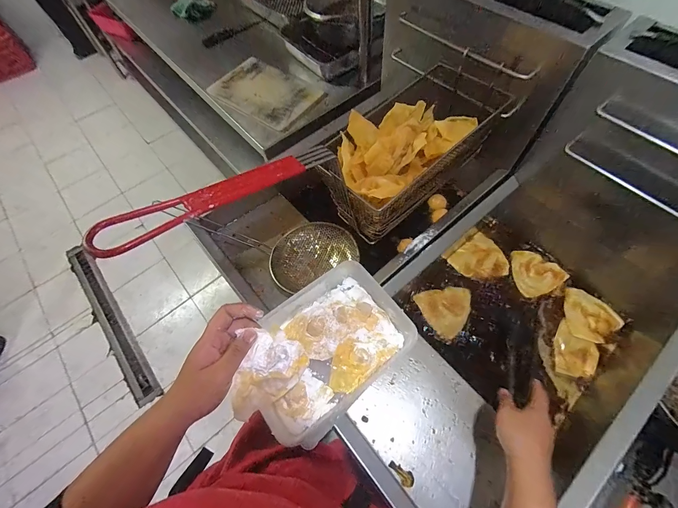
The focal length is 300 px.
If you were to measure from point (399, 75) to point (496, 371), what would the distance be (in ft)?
2.390

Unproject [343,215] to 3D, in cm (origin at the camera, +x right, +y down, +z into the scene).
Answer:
(1.0, -7.6, 58.0)

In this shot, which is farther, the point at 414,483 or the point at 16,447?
the point at 16,447

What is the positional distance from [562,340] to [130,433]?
734mm

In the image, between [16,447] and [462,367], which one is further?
[16,447]

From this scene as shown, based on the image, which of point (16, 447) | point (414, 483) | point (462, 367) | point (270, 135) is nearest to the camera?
point (414, 483)

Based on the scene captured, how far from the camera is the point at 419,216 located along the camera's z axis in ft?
2.483

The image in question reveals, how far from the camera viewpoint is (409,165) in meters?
0.564

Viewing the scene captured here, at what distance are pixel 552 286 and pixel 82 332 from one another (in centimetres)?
183.6

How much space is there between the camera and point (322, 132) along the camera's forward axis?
28.99 inches

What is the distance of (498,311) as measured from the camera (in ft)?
2.119

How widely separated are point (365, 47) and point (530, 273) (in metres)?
0.697

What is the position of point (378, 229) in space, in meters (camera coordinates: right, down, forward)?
(0.069, -0.043, 0.519)

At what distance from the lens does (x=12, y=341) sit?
1.422 metres

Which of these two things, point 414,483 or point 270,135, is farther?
point 270,135

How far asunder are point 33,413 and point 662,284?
82.06 inches

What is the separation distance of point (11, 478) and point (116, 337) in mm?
596

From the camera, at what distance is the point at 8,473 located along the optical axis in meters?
1.165

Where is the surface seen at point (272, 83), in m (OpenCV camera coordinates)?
(-0.195, -0.499, 0.864)

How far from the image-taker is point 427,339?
2.061ft

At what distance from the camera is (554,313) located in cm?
63.3

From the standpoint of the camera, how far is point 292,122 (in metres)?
0.797

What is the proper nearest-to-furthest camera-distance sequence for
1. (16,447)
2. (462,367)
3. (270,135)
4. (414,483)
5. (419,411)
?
(414,483) → (419,411) → (462,367) → (270,135) → (16,447)
